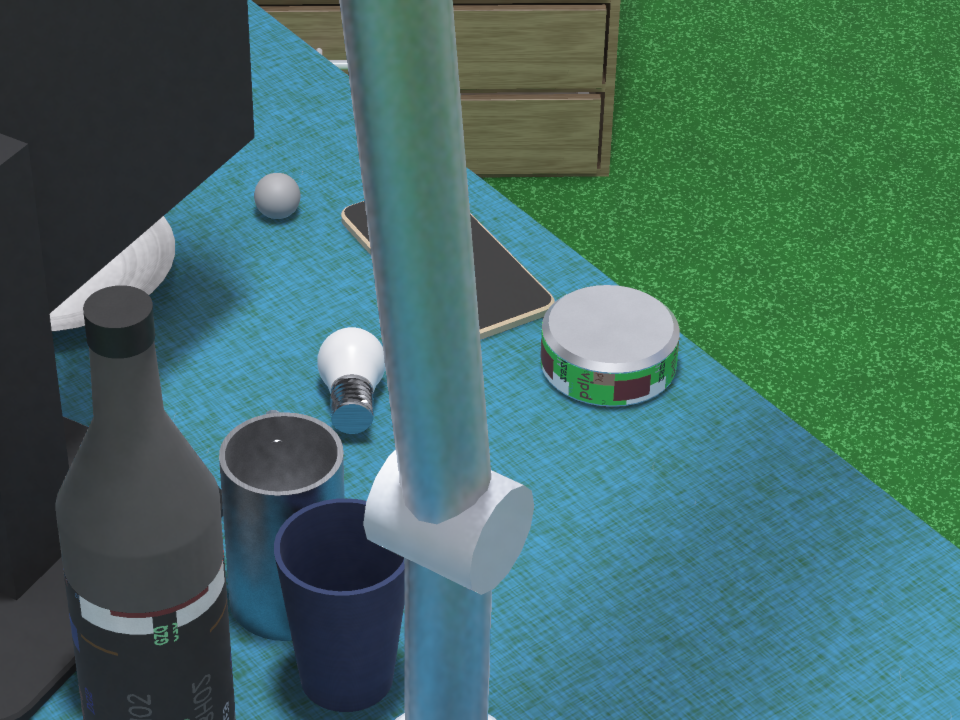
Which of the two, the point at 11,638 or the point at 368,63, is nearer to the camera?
the point at 368,63

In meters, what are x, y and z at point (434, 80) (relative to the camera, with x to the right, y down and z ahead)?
(-0.017, -0.103, 0.864)

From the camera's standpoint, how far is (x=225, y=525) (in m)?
1.249

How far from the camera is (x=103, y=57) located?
4.026 feet

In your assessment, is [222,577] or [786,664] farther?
[786,664]

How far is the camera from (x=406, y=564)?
1.082m

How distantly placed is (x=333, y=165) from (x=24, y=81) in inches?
18.49

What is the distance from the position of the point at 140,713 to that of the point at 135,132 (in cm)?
33.3

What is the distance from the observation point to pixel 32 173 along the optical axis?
3.954ft

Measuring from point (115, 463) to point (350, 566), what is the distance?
0.738ft

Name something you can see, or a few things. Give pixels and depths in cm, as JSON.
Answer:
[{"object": "bottle", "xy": [142, 539], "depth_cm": 105.8}, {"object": "cup", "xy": [340, 623], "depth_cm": 118.2}]

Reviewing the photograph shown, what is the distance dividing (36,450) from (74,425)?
147 mm

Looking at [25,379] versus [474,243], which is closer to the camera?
[25,379]

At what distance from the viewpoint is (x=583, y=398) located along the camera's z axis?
4.679 feet

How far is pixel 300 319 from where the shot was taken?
58.74 inches

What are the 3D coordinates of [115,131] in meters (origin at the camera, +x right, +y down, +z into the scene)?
(-0.197, -0.123, 1.261)

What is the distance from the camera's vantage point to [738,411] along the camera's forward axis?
1.430 m

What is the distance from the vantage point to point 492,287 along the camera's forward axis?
1.508 metres
